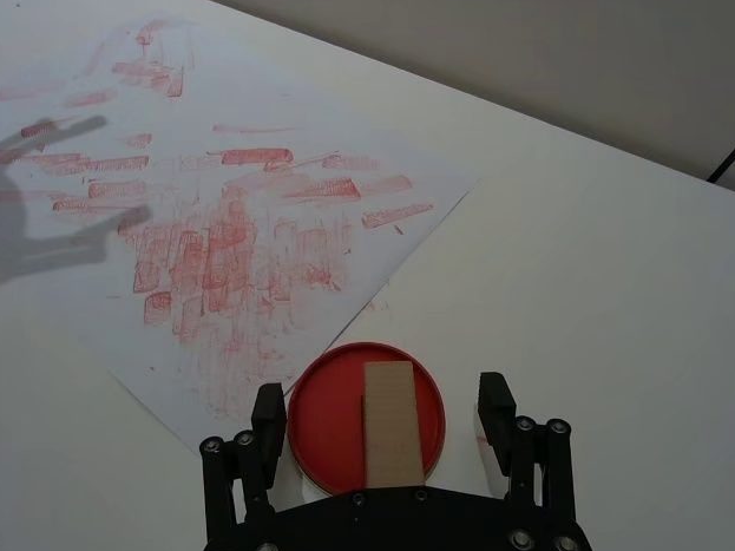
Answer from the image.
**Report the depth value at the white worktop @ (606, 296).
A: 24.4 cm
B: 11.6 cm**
A

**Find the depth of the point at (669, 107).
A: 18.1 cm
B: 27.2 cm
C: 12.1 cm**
B

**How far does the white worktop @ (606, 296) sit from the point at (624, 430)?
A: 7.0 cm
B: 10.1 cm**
A

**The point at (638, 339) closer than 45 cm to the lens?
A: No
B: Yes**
B

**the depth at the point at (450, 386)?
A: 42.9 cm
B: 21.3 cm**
B

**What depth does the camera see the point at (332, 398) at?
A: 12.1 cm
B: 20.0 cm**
B

